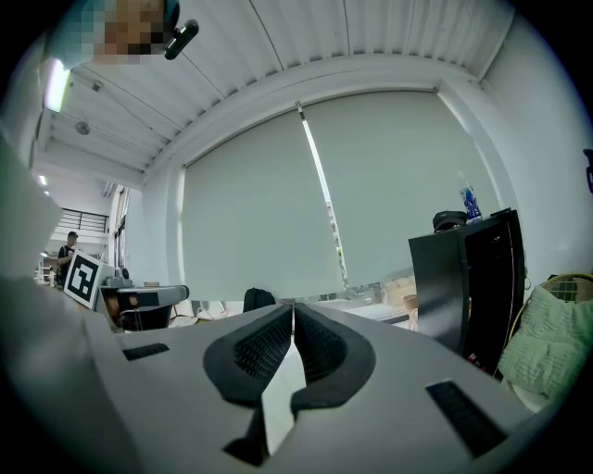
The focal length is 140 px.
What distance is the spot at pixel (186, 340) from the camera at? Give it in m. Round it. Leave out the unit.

0.04

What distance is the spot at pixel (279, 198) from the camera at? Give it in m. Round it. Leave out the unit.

1.12

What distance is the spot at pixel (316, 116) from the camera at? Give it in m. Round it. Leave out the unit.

1.12

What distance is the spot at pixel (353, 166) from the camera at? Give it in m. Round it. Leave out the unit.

0.98

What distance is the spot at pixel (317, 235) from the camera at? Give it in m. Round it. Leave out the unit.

1.01

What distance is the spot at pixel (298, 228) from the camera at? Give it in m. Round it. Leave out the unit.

1.05

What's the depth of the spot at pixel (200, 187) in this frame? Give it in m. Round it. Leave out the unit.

1.42

